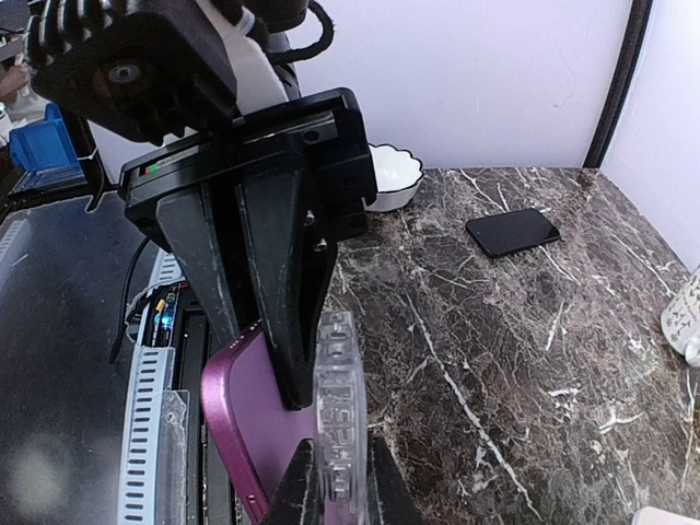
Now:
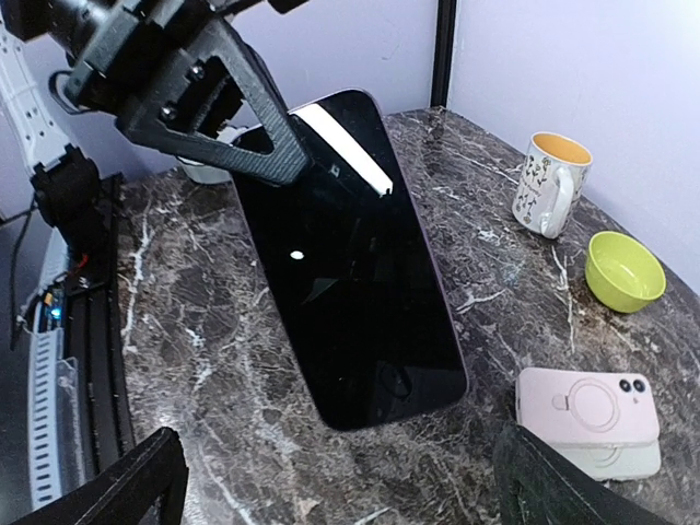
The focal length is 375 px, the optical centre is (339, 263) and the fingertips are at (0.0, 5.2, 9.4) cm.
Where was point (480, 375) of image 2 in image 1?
[605, 503]
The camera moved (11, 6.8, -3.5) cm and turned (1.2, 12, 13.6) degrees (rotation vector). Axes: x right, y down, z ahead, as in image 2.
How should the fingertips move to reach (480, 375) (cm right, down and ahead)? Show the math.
Same point in image 1: (605, 503)
Lens distortion: too large to triangulate
Estimated depth ≈ 32.3 cm
Right of the camera ≈ 13.2 cm
Down from the camera ≈ 10.5 cm
Offset = (right, down, depth) - fingertips = (13.2, 10.5, 32.3) - (0.0, 5.2, 9.4) = (13.2, 5.3, 22.9) cm
Between the fingers? no
